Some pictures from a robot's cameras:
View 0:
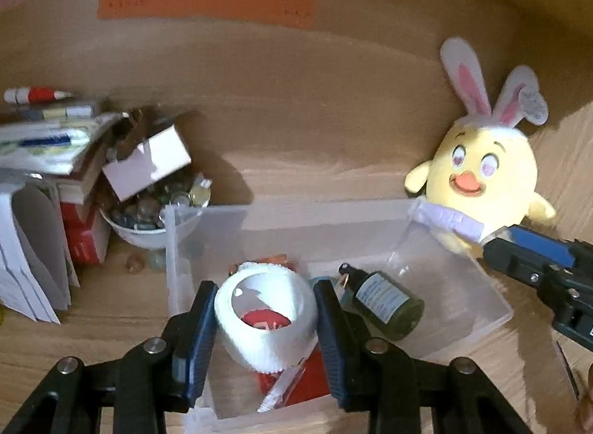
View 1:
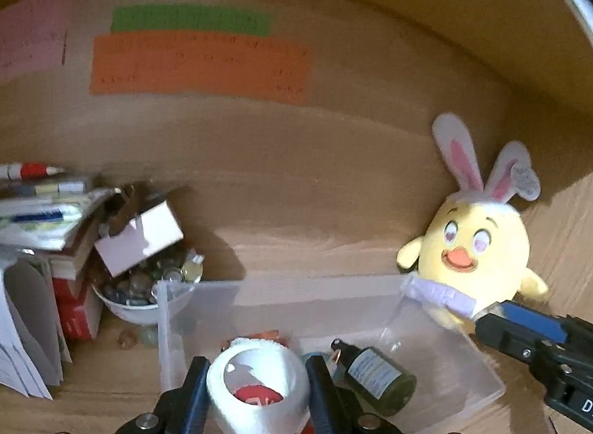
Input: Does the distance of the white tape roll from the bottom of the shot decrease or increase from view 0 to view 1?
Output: Decrease
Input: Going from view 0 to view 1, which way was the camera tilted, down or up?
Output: Up
